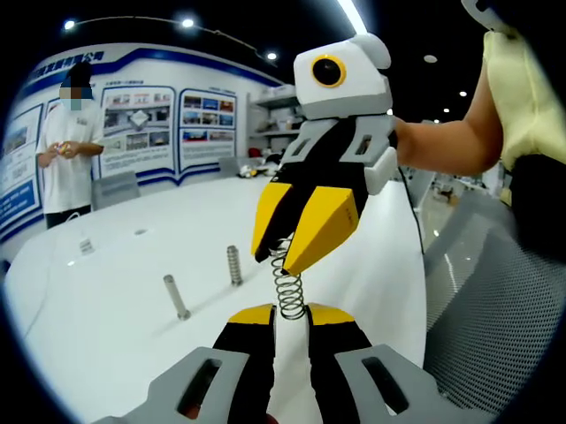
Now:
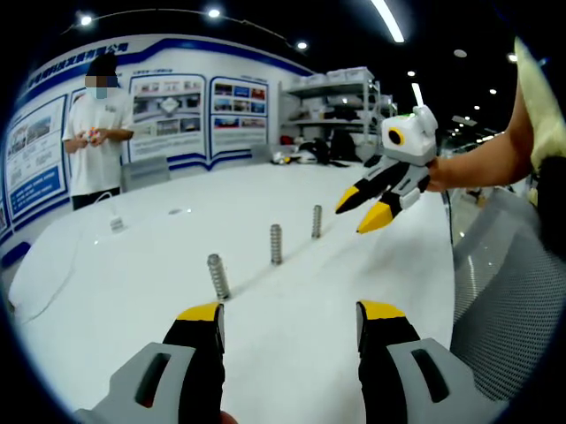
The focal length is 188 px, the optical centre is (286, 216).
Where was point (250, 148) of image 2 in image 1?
[218, 162]
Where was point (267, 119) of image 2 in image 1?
[235, 132]
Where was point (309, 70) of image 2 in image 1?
[278, 80]
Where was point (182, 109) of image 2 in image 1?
[152, 123]
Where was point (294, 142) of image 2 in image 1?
[261, 154]
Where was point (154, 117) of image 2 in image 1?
[124, 130]
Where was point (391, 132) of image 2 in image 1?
moved
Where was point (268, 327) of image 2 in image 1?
hidden
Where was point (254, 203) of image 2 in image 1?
[216, 220]
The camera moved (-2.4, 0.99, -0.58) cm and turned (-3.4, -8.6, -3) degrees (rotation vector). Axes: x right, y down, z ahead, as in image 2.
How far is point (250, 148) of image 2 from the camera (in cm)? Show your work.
Same point in image 1: (218, 162)
Lens distortion: small
With the camera's turn undone = (218, 162) rotated by (3.4, 8.6, 3) degrees = (251, 149)
Disparity in x = 251 - 250 = 1 px, too small to triangulate
Depth ~ 250.7 cm
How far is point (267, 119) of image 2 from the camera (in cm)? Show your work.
Same point in image 1: (235, 132)
Lens distortion: too large to triangulate
Depth ~ 257.6 cm
